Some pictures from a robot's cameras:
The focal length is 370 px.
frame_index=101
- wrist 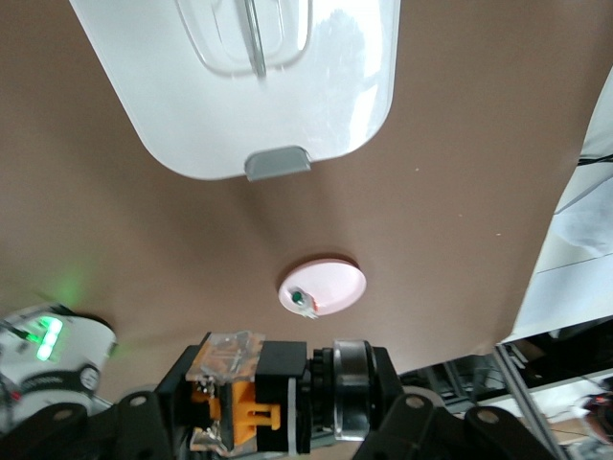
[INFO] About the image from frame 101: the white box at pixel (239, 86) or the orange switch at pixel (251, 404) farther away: the white box
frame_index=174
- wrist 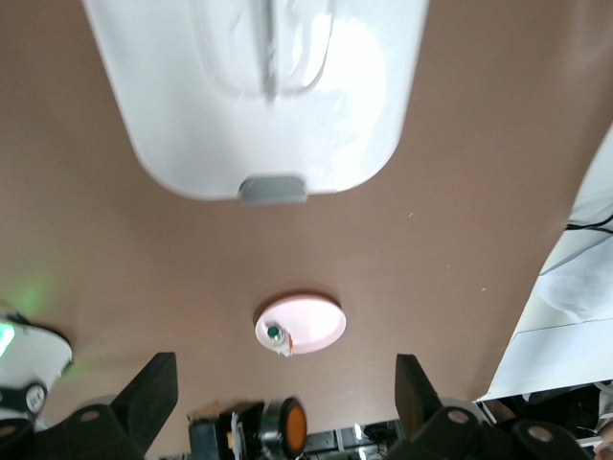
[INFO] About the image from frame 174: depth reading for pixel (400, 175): 55 centimetres
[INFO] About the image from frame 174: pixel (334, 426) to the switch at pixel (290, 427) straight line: 100 centimetres
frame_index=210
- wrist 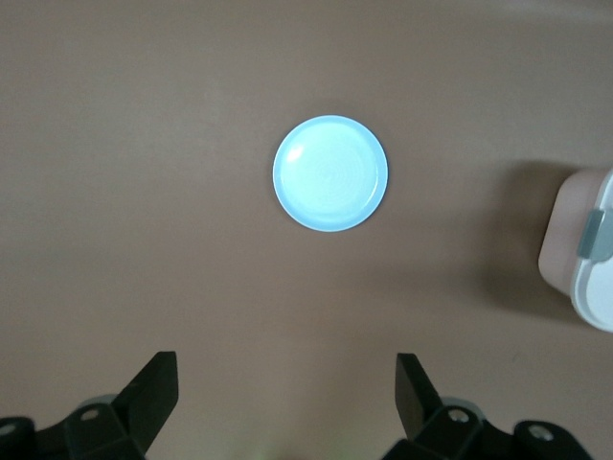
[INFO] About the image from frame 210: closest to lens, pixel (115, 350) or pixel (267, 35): pixel (267, 35)
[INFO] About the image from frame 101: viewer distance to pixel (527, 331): 119 centimetres
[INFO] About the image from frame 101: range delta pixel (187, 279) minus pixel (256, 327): -17 centimetres
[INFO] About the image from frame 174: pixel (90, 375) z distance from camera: 81 centimetres
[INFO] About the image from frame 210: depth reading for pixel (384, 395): 68 centimetres
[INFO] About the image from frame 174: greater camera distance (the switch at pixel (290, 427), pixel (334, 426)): pixel (334, 426)
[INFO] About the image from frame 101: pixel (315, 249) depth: 72 centimetres
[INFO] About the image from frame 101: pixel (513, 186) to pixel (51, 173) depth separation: 17 centimetres
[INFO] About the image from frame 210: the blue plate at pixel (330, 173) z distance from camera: 61 centimetres
